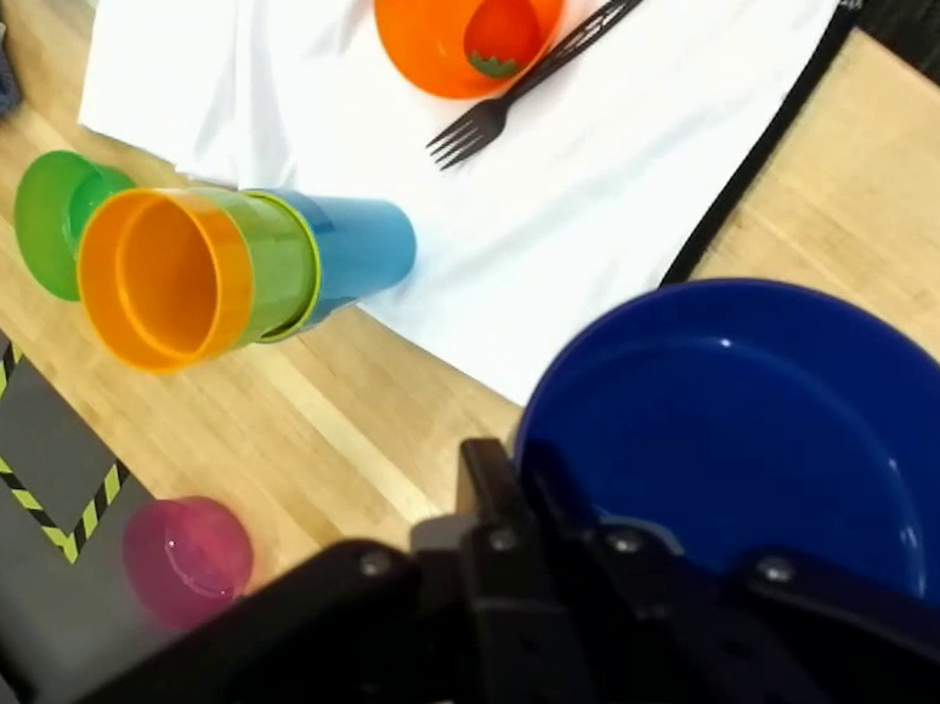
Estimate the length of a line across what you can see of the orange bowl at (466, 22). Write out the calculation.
Actual span ~ 10.5 cm
Edges: (379, 35), (551, 35)
Span in pixels = 551 - 379 = 172 px
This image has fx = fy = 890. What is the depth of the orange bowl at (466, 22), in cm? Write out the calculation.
Depth = focal length * actual span / span in pixels = 890 * 10.5 / 172 = 54.3 cm
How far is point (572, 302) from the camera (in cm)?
57.5
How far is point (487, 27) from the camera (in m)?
0.524
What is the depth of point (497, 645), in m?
0.096
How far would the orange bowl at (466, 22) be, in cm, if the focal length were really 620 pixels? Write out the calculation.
Depth = focal length * actual span / span in pixels = 620 * 10.5 / 172 = 37.8 cm
